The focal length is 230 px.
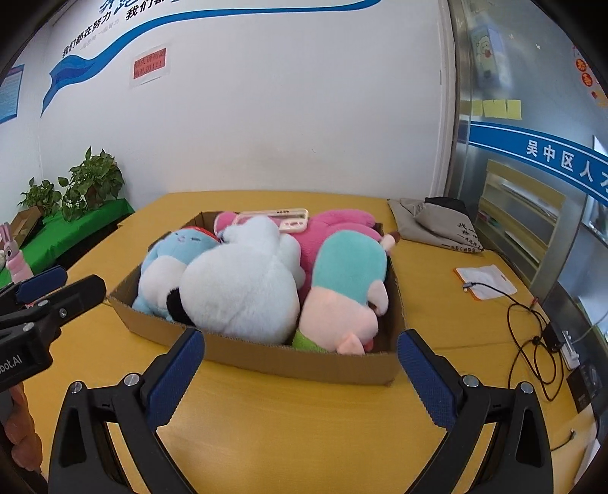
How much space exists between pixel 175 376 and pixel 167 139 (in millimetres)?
1214

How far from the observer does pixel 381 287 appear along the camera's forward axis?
11.00 inches

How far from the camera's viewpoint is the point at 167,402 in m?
0.064

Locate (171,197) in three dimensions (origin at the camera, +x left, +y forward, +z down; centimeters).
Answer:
(63.9, 98.8, -32.0)

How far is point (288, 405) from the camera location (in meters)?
0.253

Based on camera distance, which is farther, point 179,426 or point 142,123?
point 142,123

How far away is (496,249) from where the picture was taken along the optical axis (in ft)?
2.028

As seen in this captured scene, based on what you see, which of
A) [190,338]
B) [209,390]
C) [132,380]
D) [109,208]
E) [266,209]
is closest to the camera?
[132,380]

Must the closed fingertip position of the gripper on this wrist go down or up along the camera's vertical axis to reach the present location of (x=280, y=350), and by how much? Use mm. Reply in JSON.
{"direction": "down", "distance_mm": 60}

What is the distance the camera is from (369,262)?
0.284 m

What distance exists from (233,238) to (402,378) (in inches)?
12.05

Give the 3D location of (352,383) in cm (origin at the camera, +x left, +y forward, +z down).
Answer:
(-6.8, 27.7, 16.1)

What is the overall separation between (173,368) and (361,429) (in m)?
0.252

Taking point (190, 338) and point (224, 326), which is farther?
point (224, 326)

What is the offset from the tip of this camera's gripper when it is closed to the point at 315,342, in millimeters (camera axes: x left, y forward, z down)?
(-16, 136, 58)

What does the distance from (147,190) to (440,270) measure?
138.8 centimetres

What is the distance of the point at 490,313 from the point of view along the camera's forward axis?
0.374 metres

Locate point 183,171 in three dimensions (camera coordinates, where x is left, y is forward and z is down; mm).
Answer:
(585, 988, -453)

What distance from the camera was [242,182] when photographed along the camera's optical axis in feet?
3.299

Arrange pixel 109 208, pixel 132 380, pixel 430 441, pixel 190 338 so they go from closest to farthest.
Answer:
pixel 132 380, pixel 190 338, pixel 430 441, pixel 109 208

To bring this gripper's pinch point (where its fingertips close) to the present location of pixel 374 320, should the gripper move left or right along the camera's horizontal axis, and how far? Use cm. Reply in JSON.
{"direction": "right", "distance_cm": 9.0}

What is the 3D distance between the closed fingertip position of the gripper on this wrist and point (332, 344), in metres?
0.149

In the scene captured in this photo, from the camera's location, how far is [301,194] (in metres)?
0.972

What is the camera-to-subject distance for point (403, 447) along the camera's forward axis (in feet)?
0.637

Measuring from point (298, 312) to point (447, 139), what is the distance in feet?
3.282

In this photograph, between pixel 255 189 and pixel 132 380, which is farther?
pixel 255 189

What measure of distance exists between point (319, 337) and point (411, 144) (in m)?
0.931
